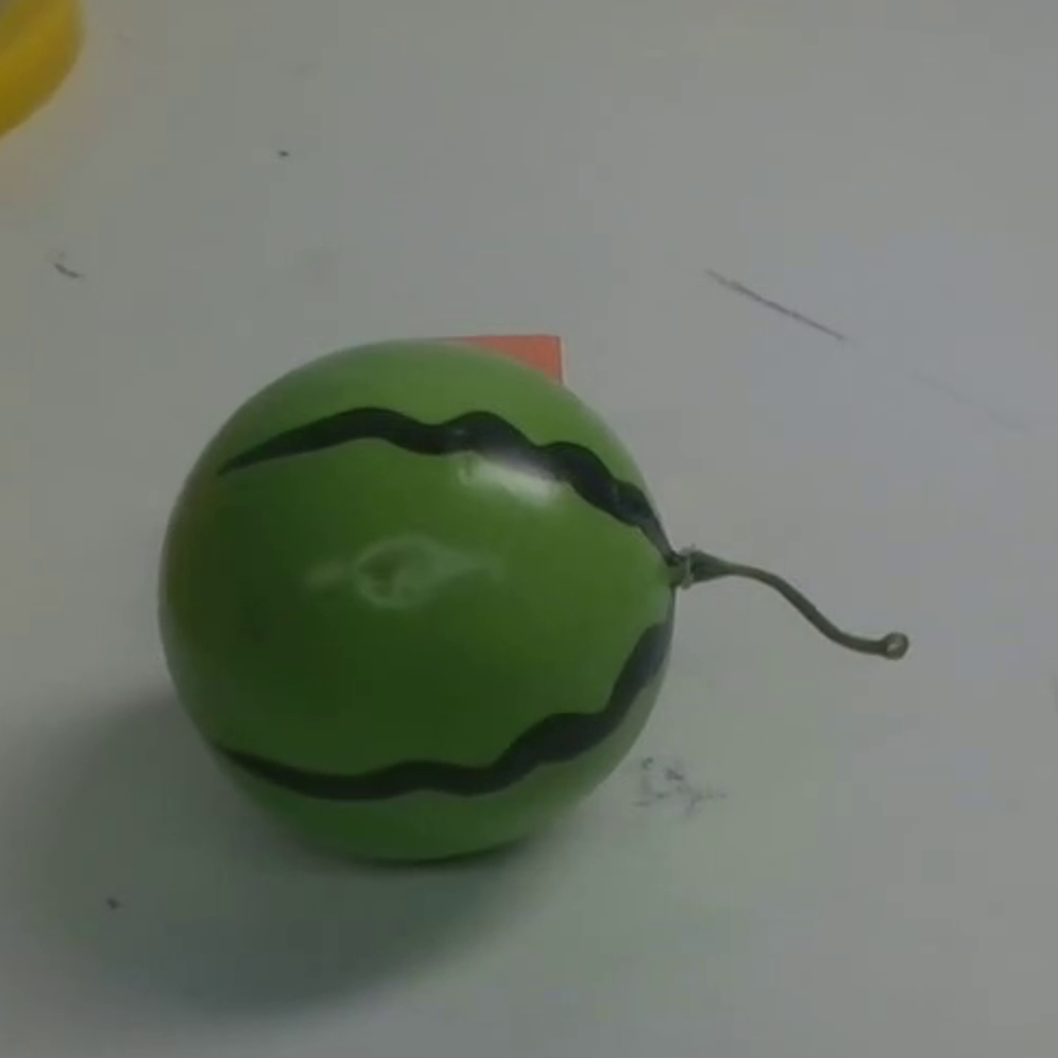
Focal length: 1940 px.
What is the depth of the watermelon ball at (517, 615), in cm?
27.3
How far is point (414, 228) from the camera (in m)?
0.461
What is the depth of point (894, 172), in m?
0.462
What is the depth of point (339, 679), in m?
0.260
